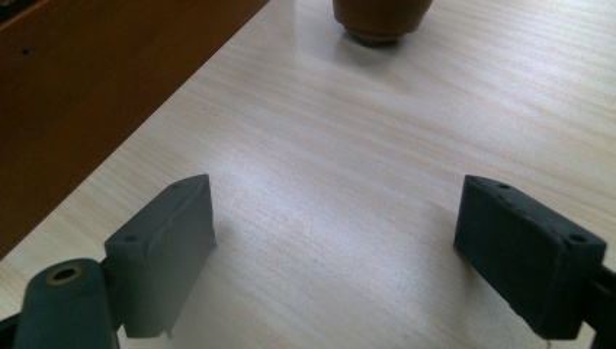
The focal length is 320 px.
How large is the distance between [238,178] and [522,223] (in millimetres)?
86

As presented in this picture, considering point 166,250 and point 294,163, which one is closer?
point 166,250

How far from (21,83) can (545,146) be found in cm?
17.4

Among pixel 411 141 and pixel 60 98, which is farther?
pixel 411 141

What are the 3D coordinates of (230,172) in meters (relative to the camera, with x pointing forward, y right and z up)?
(0.116, -0.028, 0.001)

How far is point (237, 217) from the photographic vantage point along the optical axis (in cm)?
10.8

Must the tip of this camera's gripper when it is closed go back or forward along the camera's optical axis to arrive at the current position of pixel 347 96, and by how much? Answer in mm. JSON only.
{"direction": "forward", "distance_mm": 21}

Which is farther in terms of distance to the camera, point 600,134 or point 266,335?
point 600,134

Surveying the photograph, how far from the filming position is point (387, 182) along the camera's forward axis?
114mm

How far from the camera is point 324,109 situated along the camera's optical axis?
0.13m

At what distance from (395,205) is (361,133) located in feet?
0.11

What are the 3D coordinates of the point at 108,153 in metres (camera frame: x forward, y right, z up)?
(0.119, -0.075, 0.008)

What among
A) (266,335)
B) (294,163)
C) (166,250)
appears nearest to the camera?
(166,250)

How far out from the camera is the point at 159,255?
0.06m

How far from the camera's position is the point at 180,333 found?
91 mm

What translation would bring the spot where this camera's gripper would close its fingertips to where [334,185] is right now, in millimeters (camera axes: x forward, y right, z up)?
(1, 1, 2)

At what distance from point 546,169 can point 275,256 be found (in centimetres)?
10.5

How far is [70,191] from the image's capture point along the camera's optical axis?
0.367 ft

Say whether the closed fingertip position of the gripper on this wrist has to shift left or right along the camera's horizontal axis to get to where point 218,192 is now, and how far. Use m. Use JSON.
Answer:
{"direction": "left", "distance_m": 0.040}

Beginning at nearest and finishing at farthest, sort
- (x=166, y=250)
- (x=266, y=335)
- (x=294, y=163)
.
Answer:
1. (x=166, y=250)
2. (x=266, y=335)
3. (x=294, y=163)

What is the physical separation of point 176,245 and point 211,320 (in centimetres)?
3.6

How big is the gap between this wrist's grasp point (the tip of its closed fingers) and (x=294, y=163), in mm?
18

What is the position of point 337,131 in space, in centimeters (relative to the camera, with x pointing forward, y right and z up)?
(12.5, 1.2, 1.7)

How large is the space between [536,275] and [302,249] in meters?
0.06

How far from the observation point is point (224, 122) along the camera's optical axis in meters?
0.13

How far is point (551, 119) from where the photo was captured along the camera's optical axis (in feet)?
0.42

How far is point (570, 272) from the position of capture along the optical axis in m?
0.06
